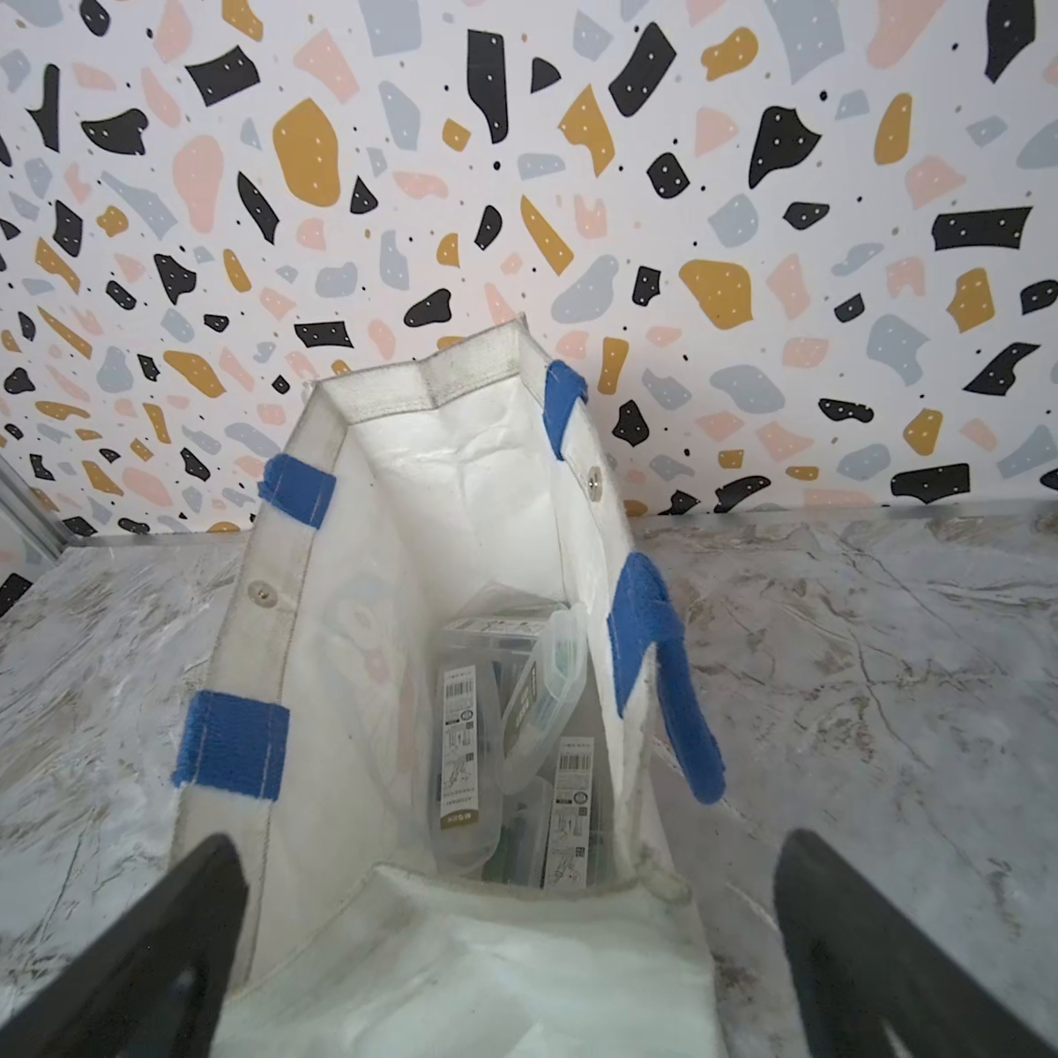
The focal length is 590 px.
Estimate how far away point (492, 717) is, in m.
0.402
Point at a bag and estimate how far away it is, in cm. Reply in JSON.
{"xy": [438, 490], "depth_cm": 40.2}
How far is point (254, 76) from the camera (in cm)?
42.1
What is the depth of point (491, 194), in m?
0.436
